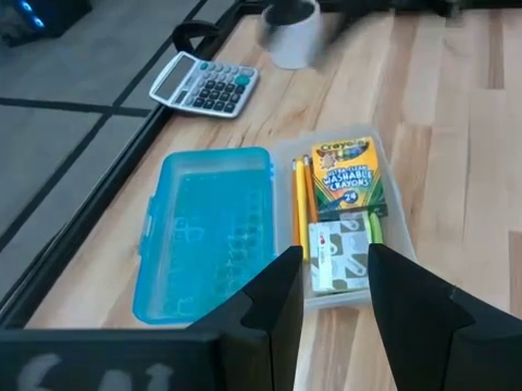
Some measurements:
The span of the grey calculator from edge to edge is 0.160 meters.
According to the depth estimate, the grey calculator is 0.580 meters from the camera.
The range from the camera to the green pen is 0.365 meters.
